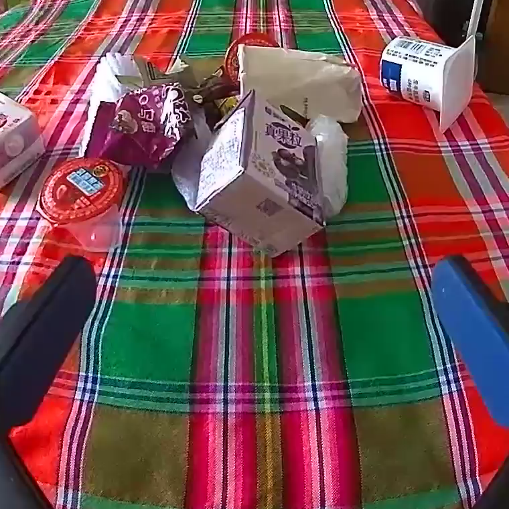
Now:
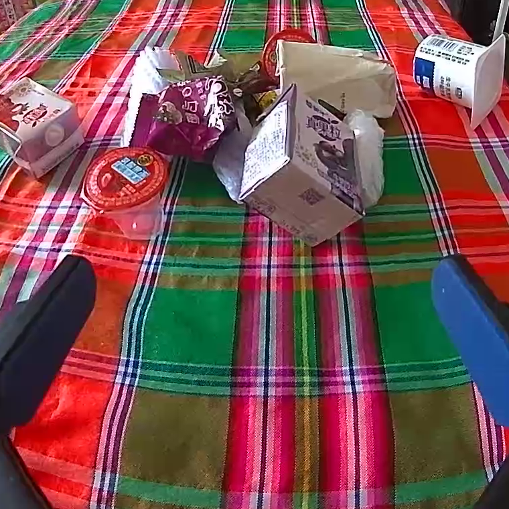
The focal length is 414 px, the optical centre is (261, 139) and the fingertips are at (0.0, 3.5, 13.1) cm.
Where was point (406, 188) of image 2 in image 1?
[371, 195]
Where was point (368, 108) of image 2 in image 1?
[332, 114]
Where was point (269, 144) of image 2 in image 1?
[224, 153]
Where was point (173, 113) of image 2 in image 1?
[128, 122]
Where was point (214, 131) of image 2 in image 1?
[170, 140]
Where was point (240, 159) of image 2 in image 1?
[197, 168]
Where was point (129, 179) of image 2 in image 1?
[84, 191]
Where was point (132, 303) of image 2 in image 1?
[91, 317]
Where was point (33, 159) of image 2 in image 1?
out of view
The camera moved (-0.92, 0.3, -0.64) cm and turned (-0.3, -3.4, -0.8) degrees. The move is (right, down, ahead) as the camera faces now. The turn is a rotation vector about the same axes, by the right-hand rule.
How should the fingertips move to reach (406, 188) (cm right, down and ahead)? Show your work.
Same point in image 1: (371, 195)
Lens distortion: small
With the camera's turn undone = (371, 195) rotated by (0.3, 3.4, 0.8) degrees = (397, 195)
Shift in x = 397 − 406 = -9 px, too small to triangulate
Depth by eye ≈ 24.3 cm
Right of the camera ≈ 8.9 cm
Down from the camera ≈ 3.0 cm
From the fingertips = (right, down, depth) − fingertips = (8.9, 3.0, 24.3) − (0.0, 3.5, 13.1) = (8.9, -0.5, 11.2) cm
Between the fingers? no
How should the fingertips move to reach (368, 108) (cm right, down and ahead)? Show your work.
Same point in image 1: (332, 114)
Lens distortion: too large to triangulate
Depth by eye ≈ 28.1 cm
Right of the camera = (x − centre x) × depth ÷ focal length = (368 − 261) × 28.1 ÷ 414 = 7.3 cm
Down from the camera = (y − centre y) × depth ÷ focal length = (108 − 139) × 28.1 ÷ 414 = -2.1 cm
From the fingertips = (right, down, depth) − fingertips = (7.3, -2.1, 28.1) − (0.0, 3.5, 13.1) = (7.3, -5.6, 15.0) cm
Between the fingers? no
